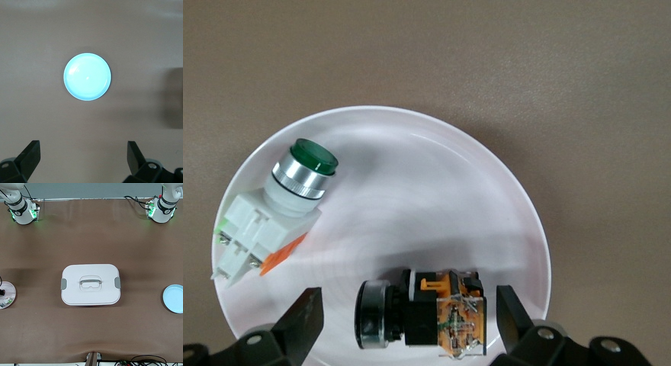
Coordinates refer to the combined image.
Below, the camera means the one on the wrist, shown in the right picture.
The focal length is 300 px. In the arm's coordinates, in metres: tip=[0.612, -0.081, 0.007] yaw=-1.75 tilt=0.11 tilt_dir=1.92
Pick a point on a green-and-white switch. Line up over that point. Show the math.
Green-and-white switch: pixel (274, 213)
Where the gripper would land: (409, 291)
Gap right in the image: about -0.061 m
Gap up in the image: about 0.050 m
Image right, in the arm's axes = (cos(yaw), sin(yaw)) = (cos(-1.75), sin(-1.75)) = (-0.178, -0.984)
Image up, in the arm's axes = (-sin(yaw), cos(yaw)) = (0.984, -0.178)
Move = gap right * image right + gap up * image up = -0.061 * (-0.178, -0.984) + 0.050 * (0.984, -0.178) = (0.060, 0.051) m
Goal = tip + move = (0.612, -0.081) + (0.060, 0.051) = (0.672, -0.030) m
Distance to move = sqrt(0.060^2 + 0.051^2) = 0.079 m
Lined up already (within 0.02 m)? 0.079 >= 0.02, so no
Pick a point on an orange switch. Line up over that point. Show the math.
Orange switch: pixel (422, 317)
Where the gripper would land: (409, 291)
Gap right in the image: about 0.009 m
Gap up in the image: about -0.004 m
Image right, in the arm's axes = (cos(yaw), sin(yaw)) = (cos(-1.75), sin(-1.75)) = (-0.178, -0.984)
Image up, in the arm's axes = (-sin(yaw), cos(yaw)) = (0.984, -0.178)
Move = gap right * image right + gap up * image up = 0.009 * (-0.178, -0.984) + (-0.004) * (0.984, -0.178) = (-0.006, -0.008) m
Goal = tip + move = (0.612, -0.081) + (-0.006, -0.008) = (0.606, -0.089) m
Distance to move = sqrt((-0.006)^2 + (-0.008)^2) = 0.010 m
Lined up already (within 0.02 m)? 0.010 < 0.02, so yes
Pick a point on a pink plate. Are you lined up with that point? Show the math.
Pink plate: pixel (428, 191)
Where the gripper would land: (409, 291)
Gap right in the image: about 0.010 m
Gap up in the image: about 0.056 m
Image right, in the arm's axes = (cos(yaw), sin(yaw)) = (cos(-1.75), sin(-1.75)) = (-0.178, -0.984)
Image up, in the arm's axes = (-sin(yaw), cos(yaw)) = (0.984, -0.178)
Move = gap right * image right + gap up * image up = 0.010 * (-0.178, -0.984) + 0.056 * (0.984, -0.178) = (0.053, -0.020) m
Goal = tip + move = (0.612, -0.081) + (0.053, -0.020) = (0.665, -0.101) m
Distance to move = sqrt(0.053^2 + (-0.020)^2) = 0.057 m
Lined up (within 0.02 m)? 0.057 >= 0.02, so no
